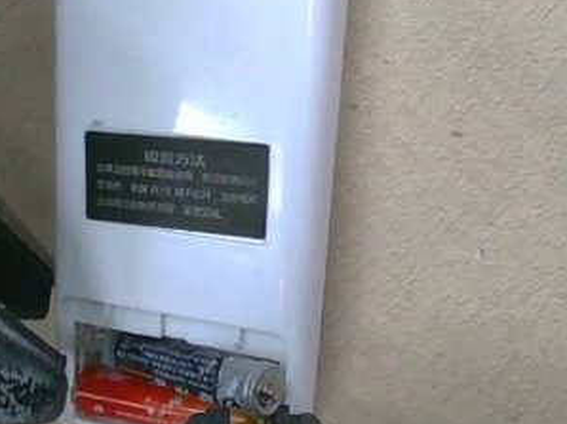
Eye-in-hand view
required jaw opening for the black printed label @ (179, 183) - 1.7 cm
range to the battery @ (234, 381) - 15.3 cm
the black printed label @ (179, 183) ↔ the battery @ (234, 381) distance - 3.8 cm
